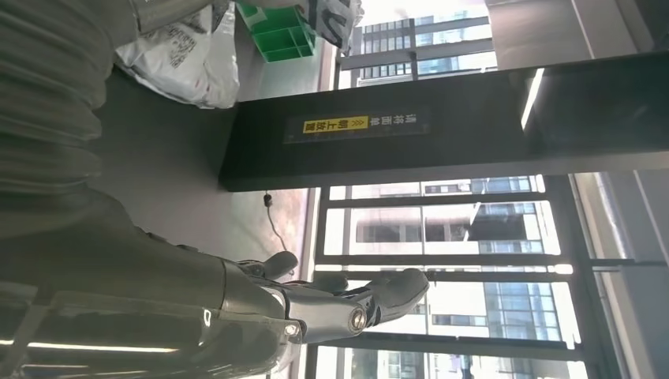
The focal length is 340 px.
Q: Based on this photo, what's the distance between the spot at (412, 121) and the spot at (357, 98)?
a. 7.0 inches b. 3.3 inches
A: b. 3.3 inches
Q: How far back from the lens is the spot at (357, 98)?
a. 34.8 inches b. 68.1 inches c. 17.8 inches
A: c. 17.8 inches
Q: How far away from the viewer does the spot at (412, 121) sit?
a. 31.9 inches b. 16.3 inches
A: b. 16.3 inches
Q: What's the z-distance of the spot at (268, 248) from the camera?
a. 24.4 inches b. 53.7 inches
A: a. 24.4 inches
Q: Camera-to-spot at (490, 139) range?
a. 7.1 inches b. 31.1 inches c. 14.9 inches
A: c. 14.9 inches
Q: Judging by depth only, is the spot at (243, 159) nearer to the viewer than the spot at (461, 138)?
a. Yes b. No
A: b. No
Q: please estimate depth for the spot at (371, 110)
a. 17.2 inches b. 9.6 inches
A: a. 17.2 inches
